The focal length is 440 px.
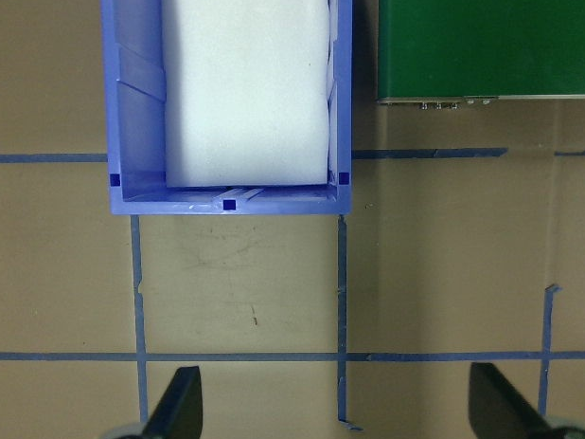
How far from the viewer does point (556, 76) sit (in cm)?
39.5

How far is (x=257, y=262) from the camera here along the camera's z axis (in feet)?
1.670

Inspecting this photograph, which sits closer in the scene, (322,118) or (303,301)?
(322,118)

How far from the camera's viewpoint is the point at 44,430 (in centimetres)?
55.3

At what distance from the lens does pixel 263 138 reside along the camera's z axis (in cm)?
45.3

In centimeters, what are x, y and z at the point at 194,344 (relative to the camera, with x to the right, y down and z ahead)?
(-11.7, 15.0, 52.7)

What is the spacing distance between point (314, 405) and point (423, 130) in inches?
13.63

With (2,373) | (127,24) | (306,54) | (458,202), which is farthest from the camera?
(2,373)

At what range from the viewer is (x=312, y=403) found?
20.84 inches

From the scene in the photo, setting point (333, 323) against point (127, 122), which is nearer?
point (127, 122)

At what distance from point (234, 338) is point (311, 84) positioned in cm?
30.2

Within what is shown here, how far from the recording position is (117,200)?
0.361m

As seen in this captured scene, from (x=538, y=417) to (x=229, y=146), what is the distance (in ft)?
1.275

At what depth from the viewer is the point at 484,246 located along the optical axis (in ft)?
1.617

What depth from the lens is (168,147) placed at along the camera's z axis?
45.6 centimetres

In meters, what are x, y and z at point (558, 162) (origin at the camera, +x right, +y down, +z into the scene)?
(0.293, -0.062, 0.476)

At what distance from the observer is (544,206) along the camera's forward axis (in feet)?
1.586

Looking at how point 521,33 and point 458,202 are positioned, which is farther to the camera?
point 458,202

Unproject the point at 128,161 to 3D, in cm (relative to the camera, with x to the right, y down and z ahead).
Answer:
(-13.9, -4.9, 37.4)

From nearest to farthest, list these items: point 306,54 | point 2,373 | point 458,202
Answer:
1. point 306,54
2. point 458,202
3. point 2,373

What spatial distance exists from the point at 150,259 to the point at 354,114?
0.943 ft

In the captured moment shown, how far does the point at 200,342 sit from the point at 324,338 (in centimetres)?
14.8

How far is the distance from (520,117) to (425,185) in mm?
124
